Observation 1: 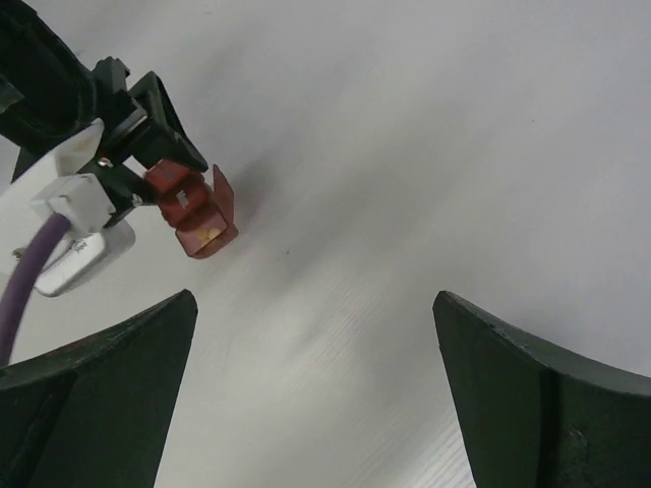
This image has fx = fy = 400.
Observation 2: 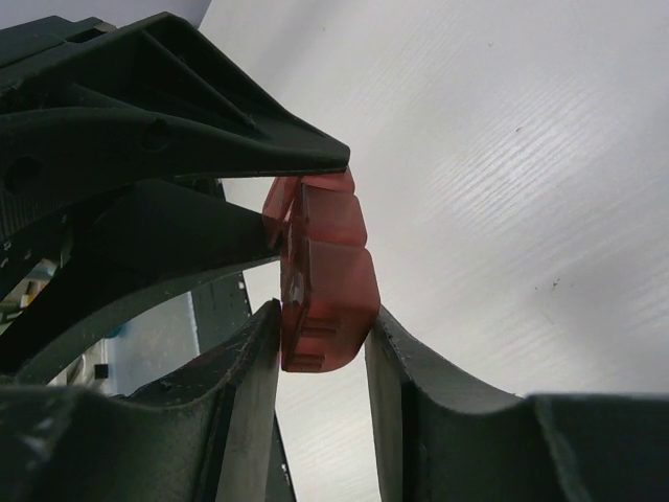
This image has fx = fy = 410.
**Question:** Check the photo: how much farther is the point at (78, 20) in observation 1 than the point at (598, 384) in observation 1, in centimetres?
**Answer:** Approximately 36.2 cm.

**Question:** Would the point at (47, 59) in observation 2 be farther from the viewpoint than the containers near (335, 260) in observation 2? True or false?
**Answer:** false

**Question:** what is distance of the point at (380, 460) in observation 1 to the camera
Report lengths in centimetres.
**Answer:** Somewhere near 27.8 cm.

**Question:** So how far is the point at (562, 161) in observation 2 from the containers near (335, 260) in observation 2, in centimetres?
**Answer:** About 15.5 cm, straight-line.

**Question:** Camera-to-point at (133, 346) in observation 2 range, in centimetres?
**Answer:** That's 69.4 cm.

